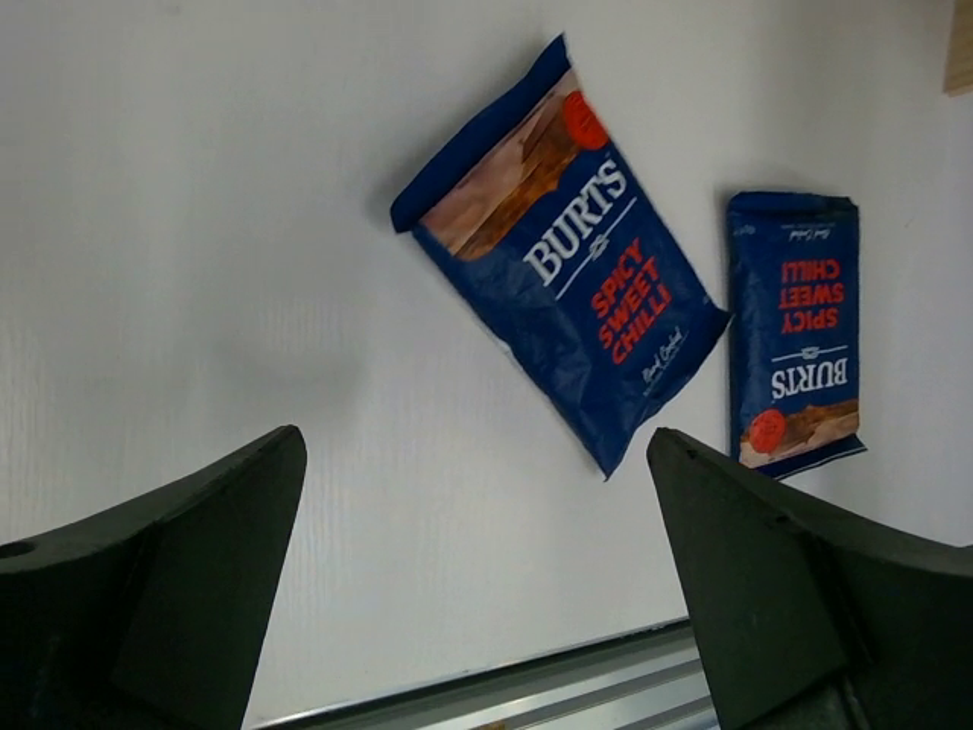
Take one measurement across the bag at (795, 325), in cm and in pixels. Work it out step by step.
Actual size ≈ 18.9 cm
Edges: (794, 193), (798, 469)
Apparent size = √((798 − 794)² + (469 − 193)²) = 276 px
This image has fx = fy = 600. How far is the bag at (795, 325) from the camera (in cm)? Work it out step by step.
Distance = focal length × actual size ÷ apparent size = 600 × 18.9 ÷ 276 = 41.1 cm
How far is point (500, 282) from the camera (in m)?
0.27
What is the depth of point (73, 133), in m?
0.21
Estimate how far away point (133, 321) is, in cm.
22.5
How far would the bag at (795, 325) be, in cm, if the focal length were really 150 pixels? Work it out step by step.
Distance = focal length × actual size ÷ apparent size = 150 × 18.9 ÷ 276 = 10.3 cm
